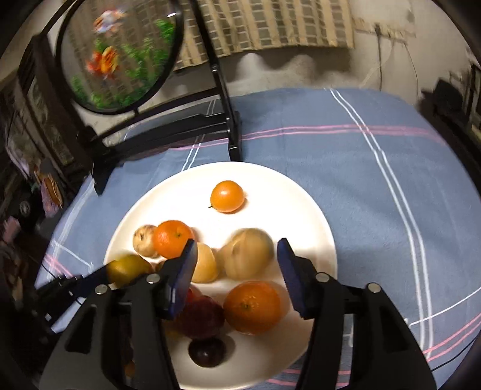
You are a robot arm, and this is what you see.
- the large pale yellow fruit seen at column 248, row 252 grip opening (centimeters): 5.1
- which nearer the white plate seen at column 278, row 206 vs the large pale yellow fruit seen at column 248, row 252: large pale yellow fruit
